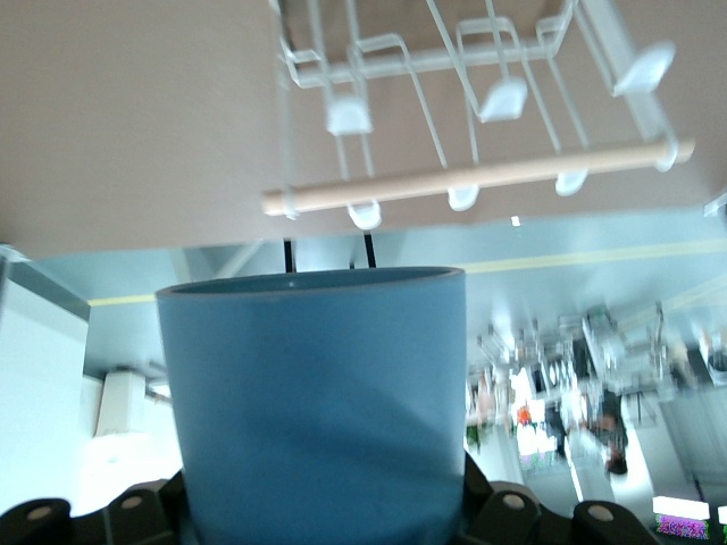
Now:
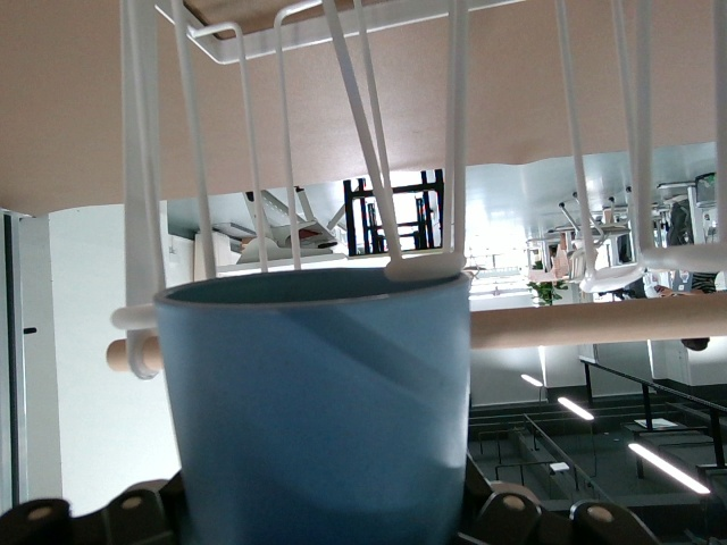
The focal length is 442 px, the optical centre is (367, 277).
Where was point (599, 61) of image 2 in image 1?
[527, 126]
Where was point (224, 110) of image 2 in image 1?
[272, 140]
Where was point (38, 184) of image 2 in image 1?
[69, 212]
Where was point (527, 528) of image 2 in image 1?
on the gripper
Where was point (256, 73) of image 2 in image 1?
[310, 105]
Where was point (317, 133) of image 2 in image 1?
[329, 175]
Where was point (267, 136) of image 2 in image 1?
[291, 174]
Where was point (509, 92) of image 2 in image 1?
[470, 148]
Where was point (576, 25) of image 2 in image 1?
hidden
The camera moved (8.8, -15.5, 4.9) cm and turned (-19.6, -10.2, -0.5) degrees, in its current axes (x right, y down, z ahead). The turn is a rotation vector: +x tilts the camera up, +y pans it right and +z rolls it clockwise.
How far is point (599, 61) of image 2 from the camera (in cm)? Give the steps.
In image 1: (527, 126)
Lens distortion: small
With the camera's turn undone = (527, 126) rotated by (19.6, 10.2, 0.5) degrees = (676, -101)
Disparity in y = -101 - 61 = -162 px
Pixels from centre = -101 - 277 = -378 px
Depth = (focal length * move down - pixels from centre * move ahead) / disparity = (442 * (-15.5) - (-378) * 4.9) / (-162) = (-6851 - (-1852.2)) / (-162) = -4998.8 / (-162) = 30.9 cm
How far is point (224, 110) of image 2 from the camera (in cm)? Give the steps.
In image 1: (272, 140)
Lens distortion: small
With the camera's turn undone = (272, 140) rotated by (19.6, 10.2, 0.5) degrees = (345, -48)
Disparity in y = -48 - 110 = -158 px
Pixels from centre = -48 - 277 = -325 px
Depth = (focal length * move down - pixels from centre * move ahead) / disparity = (442 * (-15.5) - (-325) * 4.9) / (-158) = (-6851 - (-1592.5)) / (-158) = -5258.5 / (-158) = 33.3 cm
